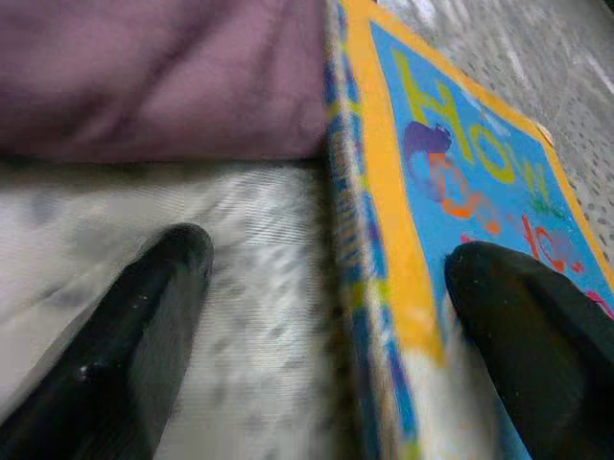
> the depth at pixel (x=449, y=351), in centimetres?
8.8 centimetres
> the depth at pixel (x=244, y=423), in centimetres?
8.4 centimetres
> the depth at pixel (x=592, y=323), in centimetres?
6.1 centimetres
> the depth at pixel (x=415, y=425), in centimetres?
7.3 centimetres
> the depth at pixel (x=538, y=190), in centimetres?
17.7 centimetres
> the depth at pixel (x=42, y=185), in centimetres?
8.5 centimetres
